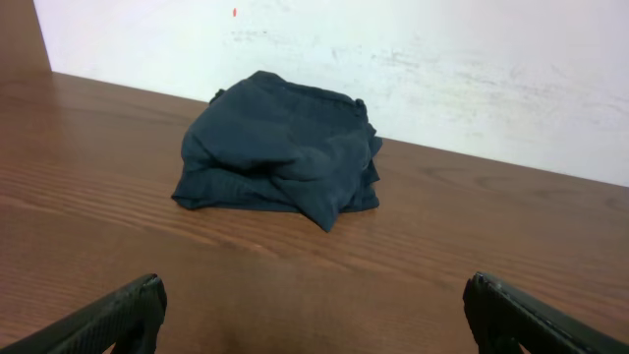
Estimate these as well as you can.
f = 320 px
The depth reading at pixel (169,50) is 22.1 in.
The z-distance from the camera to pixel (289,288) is 11.3 in.
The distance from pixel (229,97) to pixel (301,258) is 8.6 in.
